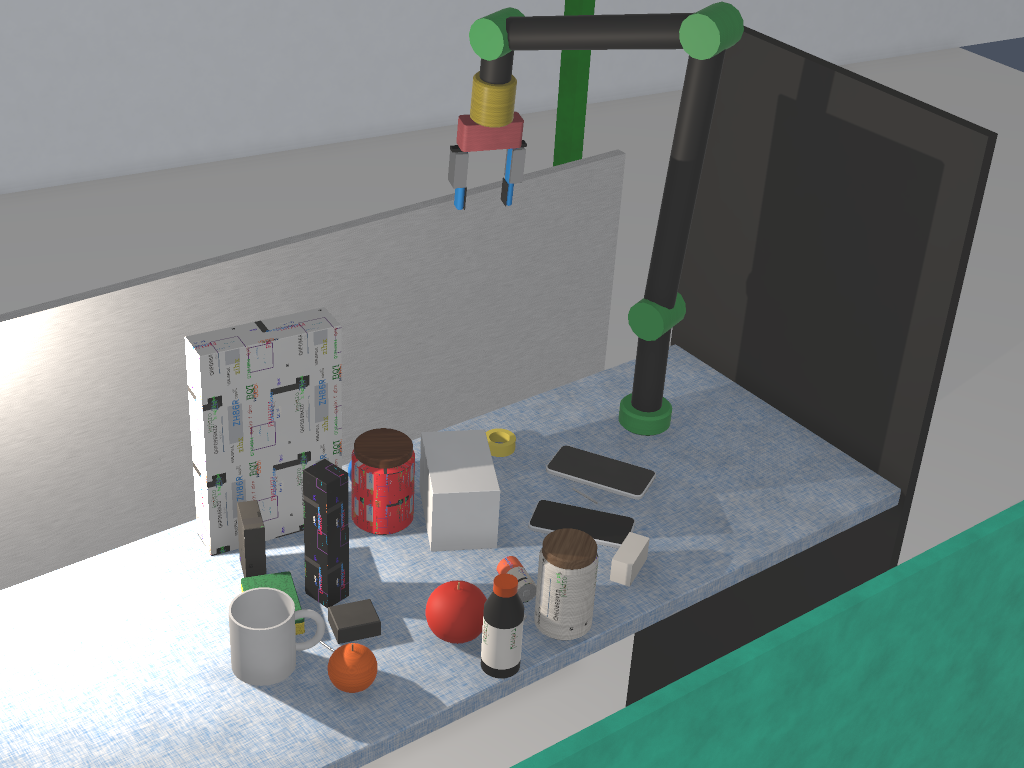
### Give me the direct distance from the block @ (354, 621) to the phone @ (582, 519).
40cm

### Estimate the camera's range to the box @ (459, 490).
212cm

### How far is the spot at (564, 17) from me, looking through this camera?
223cm

